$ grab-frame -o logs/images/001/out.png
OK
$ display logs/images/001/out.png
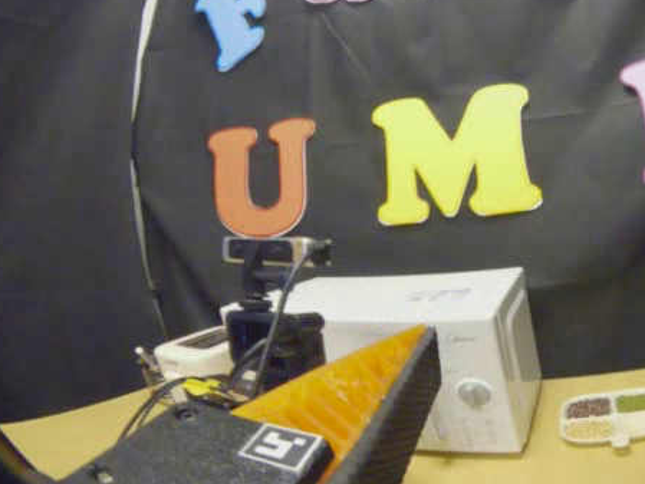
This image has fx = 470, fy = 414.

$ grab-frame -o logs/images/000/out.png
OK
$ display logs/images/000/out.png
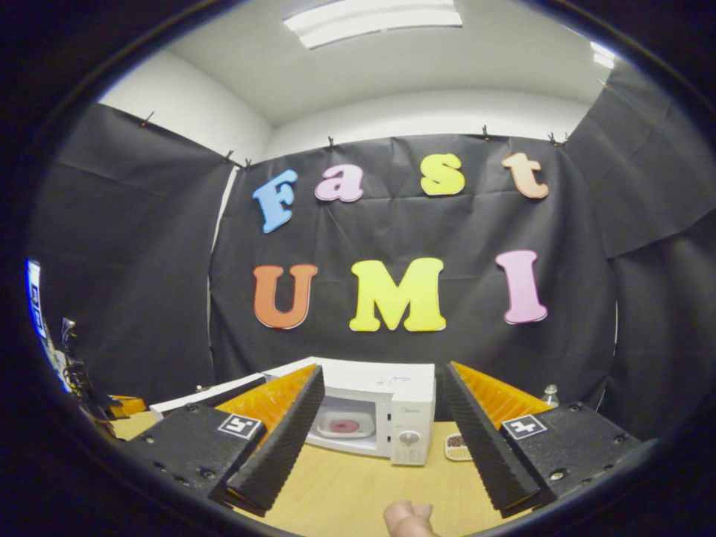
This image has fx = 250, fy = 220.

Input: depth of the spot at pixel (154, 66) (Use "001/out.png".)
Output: about 1143 mm
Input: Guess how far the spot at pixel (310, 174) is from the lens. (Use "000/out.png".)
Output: about 1107 mm
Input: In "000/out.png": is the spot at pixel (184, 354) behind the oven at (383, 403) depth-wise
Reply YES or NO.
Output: YES
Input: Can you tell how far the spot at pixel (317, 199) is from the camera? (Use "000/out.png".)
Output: about 1043 mm
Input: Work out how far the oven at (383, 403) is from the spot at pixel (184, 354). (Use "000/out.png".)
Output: about 972 mm
